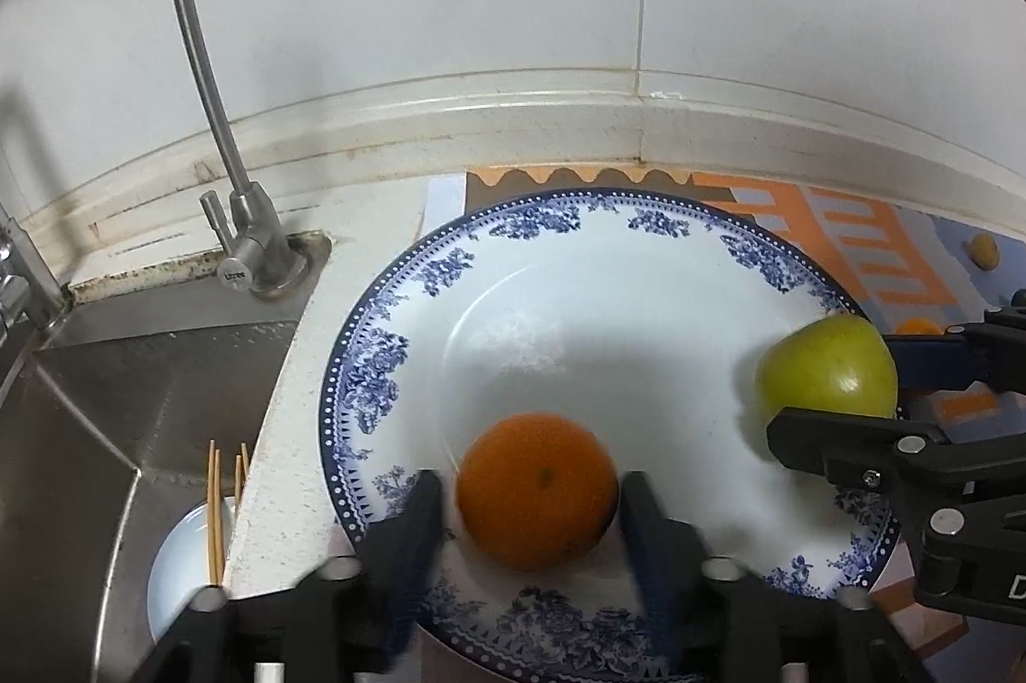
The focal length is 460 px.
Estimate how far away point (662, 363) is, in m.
0.17
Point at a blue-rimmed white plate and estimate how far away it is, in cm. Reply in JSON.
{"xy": [630, 314], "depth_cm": 18.1}
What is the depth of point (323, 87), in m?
0.23
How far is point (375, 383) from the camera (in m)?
0.15
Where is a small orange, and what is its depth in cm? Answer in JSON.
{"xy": [537, 480], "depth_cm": 9.6}
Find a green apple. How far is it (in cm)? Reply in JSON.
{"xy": [835, 365], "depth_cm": 11.0}
